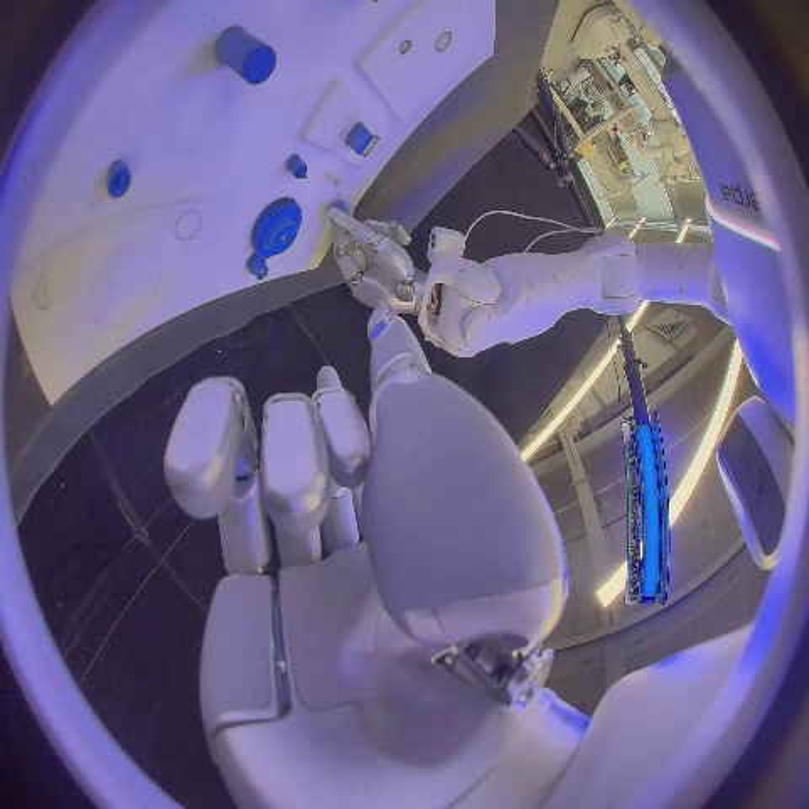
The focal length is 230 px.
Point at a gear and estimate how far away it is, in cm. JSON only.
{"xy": [273, 225], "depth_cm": 18.3}
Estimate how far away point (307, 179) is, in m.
0.184
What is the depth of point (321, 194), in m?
0.223
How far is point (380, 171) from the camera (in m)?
0.268
